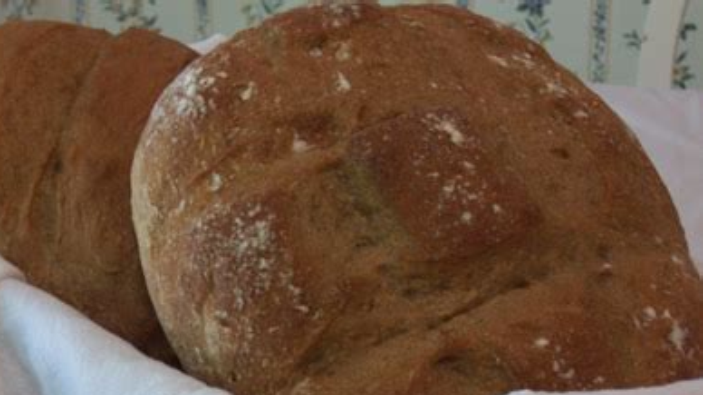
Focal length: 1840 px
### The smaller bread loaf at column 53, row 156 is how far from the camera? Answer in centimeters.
Approx. 90.6 cm

